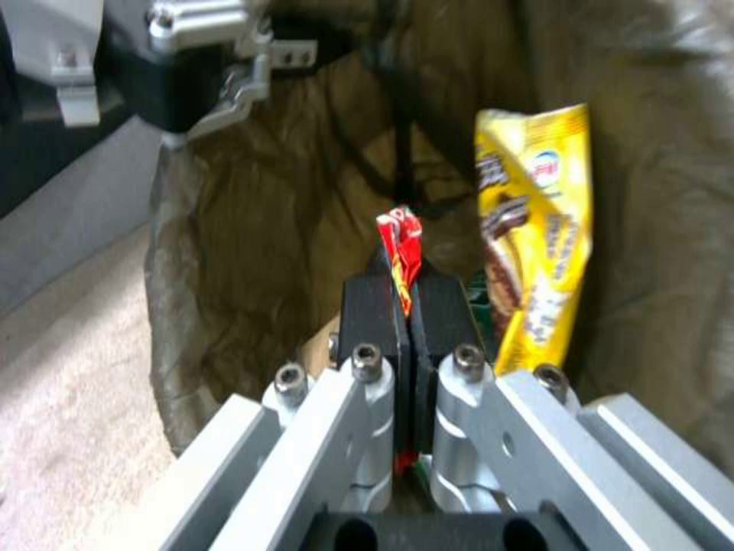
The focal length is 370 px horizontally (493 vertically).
Work out whether the small red wrapper at <401, 244> or pixel <466, 23> is the more distant one.
Pixel <466, 23>.
How much farther into the scene does pixel <115, 197> lie than pixel <415, 284>? No need to be exact.
Approximately 69 centimeters.
How long would a straight line from pixel <115, 197> to the small red wrapper at <401, 244> be? No need to be exact.
Approximately 90 centimeters.
Has pixel <139, 331> got more than 170 centimeters of space between it and the camera? (Y/N)
N.
If I'm looking through this camera, how far away is pixel <164, 221>? No need to be exact.
Approximately 19 centimeters.
